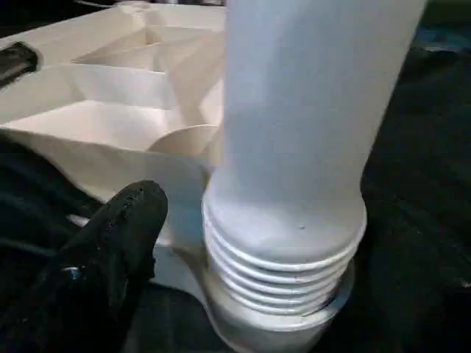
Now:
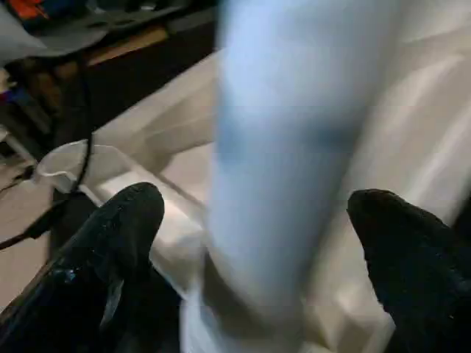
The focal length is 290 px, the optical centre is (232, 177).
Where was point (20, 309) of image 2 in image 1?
on the gripper
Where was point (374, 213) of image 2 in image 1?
on the gripper
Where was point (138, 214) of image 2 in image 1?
on the gripper
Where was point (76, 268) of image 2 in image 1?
on the gripper
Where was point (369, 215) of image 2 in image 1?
on the gripper
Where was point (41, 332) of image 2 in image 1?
on the gripper
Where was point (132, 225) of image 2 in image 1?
on the gripper
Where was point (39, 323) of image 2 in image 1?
on the gripper
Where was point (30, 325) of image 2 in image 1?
on the gripper
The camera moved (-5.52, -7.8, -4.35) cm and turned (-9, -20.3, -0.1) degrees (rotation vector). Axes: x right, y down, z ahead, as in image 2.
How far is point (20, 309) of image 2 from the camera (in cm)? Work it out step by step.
Same point in image 1: it moves with the camera, so can't triangulate
Estimated depth ≈ 5.1 cm
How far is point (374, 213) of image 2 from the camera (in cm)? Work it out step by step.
Same point in image 1: it moves with the camera, so can't triangulate
Estimated depth ≈ 8.1 cm
